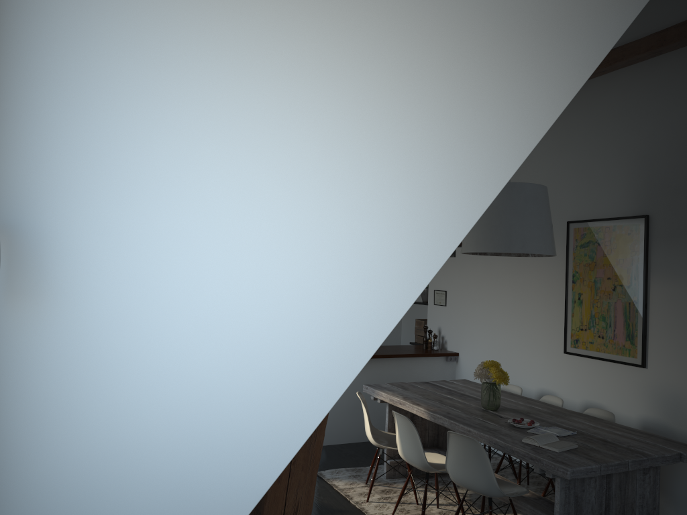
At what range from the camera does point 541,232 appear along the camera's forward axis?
13.8 feet

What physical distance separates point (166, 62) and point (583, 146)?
4.88 m

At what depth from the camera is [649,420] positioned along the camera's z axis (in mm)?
4531

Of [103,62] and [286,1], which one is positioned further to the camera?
[286,1]

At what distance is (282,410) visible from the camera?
115 cm

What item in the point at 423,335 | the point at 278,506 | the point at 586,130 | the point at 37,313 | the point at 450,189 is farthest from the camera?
the point at 423,335

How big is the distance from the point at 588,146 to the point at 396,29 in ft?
14.6

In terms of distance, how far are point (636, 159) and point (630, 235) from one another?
0.61 m

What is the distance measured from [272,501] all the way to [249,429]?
69 cm

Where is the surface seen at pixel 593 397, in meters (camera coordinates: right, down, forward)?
(2.11, 1.18, 5.02)

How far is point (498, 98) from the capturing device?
138cm

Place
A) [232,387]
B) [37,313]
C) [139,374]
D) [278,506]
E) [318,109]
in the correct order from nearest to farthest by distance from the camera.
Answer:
[37,313]
[139,374]
[232,387]
[318,109]
[278,506]

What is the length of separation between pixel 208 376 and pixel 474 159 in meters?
0.75

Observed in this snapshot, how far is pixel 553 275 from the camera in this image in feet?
18.0

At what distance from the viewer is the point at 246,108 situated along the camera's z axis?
113 cm

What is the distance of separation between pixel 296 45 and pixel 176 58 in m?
0.24

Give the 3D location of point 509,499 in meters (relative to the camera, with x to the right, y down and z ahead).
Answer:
(1.07, 1.56, 3.84)

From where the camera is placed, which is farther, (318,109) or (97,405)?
(318,109)

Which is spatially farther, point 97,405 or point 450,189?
point 450,189

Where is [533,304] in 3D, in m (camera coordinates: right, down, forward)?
(1.82, 0.45, 5.71)

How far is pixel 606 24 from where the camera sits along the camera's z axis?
1.54m

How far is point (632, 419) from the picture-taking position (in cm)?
467

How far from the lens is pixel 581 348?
5128mm
